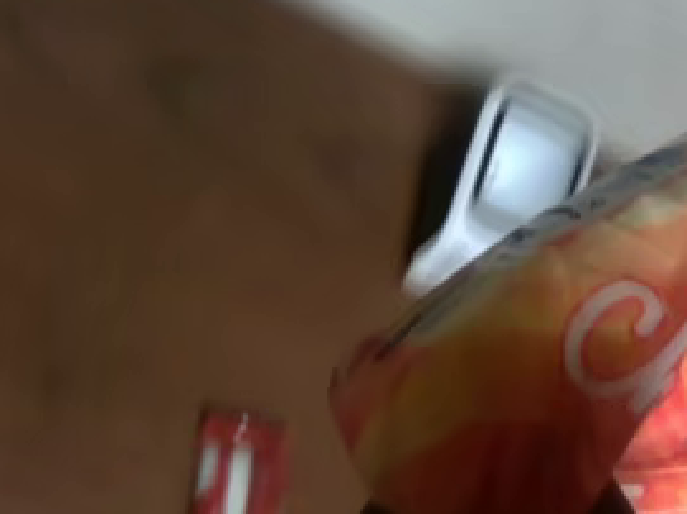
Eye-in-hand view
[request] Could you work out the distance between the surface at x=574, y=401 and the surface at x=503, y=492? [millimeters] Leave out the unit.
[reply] 12
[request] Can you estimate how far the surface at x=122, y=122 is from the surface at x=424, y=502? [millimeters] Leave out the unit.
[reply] 430
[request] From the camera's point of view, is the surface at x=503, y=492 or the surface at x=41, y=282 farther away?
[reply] surface at x=41, y=282
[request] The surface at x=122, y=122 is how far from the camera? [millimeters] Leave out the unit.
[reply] 478
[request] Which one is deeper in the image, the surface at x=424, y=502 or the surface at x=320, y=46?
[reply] surface at x=320, y=46
